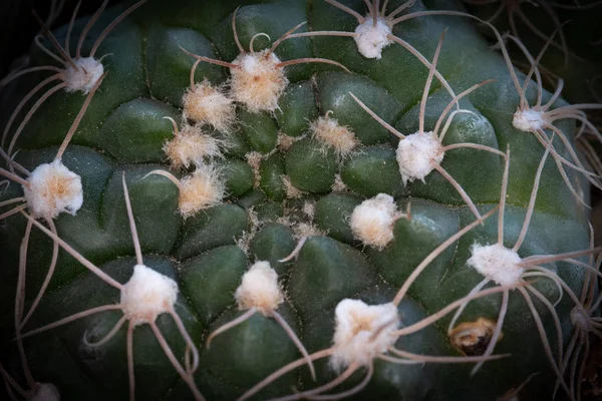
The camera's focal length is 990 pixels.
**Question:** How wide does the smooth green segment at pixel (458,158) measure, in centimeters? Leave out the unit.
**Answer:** 1.4

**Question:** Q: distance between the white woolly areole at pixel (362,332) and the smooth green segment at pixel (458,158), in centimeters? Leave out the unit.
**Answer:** 2.5

